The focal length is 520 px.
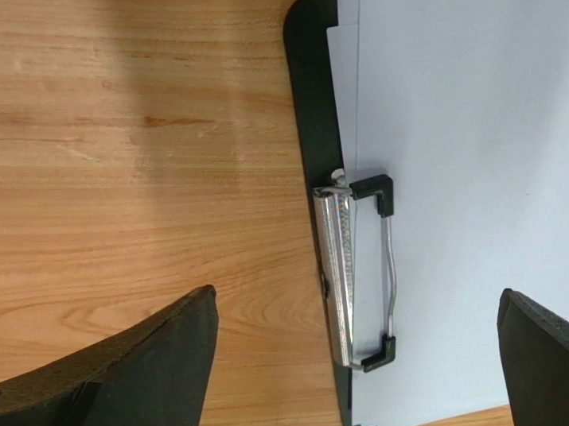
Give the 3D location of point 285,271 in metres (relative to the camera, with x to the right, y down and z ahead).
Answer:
(0.001, 0.023, 0.207)

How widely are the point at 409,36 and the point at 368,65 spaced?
16mm

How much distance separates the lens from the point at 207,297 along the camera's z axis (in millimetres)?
142

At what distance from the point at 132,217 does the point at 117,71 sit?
51 mm

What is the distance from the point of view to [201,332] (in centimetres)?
13.6

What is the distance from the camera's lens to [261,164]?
0.181 meters

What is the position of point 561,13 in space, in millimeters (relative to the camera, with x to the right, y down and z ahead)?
(89, -65, 158)

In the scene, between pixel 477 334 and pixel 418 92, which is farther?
pixel 477 334

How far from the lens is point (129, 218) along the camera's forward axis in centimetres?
18.9

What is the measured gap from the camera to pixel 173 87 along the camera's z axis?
0.166m

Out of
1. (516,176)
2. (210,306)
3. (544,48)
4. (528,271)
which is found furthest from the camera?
(528,271)

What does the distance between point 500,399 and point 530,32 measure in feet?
0.643

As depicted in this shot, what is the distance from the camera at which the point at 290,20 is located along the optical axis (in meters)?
0.156

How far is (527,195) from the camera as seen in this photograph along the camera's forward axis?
195 mm

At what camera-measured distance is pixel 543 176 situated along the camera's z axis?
19.0 cm

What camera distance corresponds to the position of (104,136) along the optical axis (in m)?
0.173

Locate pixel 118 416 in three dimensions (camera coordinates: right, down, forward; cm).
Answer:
(-2.8, 3.5, 9.1)

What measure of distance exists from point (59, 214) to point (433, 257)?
140mm

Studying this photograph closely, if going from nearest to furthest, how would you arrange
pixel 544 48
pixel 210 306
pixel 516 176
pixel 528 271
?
pixel 210 306, pixel 544 48, pixel 516 176, pixel 528 271

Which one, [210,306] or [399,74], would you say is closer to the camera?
[210,306]

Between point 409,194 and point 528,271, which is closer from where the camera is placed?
point 409,194

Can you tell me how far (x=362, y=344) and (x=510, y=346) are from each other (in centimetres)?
10.6

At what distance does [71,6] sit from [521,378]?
155mm
